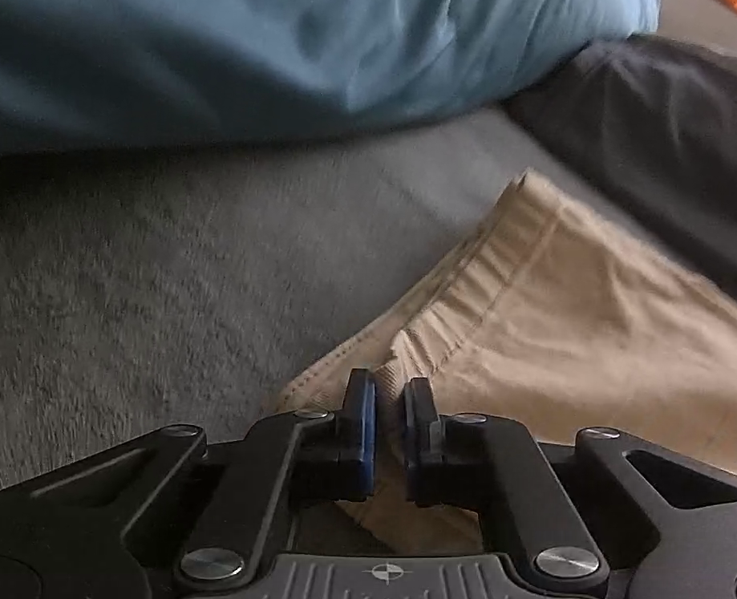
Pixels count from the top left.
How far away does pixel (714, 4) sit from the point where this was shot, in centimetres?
120.7 centimetres
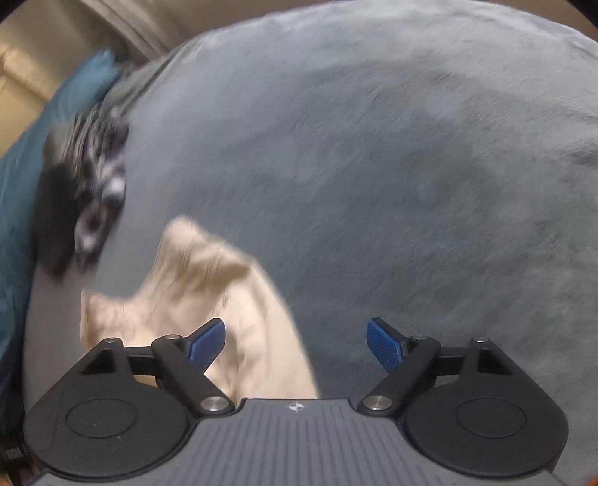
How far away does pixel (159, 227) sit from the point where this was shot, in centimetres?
33.0 centimetres
